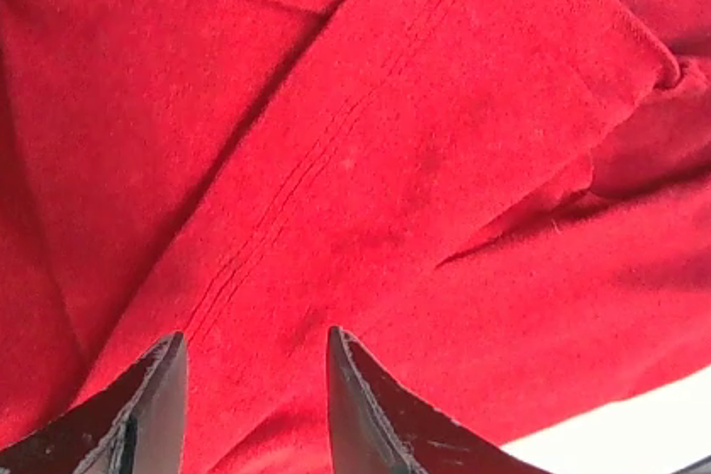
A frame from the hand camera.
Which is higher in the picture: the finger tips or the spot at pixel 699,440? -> the finger tips
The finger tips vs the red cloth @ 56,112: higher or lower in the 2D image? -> lower
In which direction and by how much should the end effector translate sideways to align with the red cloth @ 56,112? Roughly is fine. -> 4 centimeters left
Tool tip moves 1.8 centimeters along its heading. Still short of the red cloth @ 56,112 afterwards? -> yes
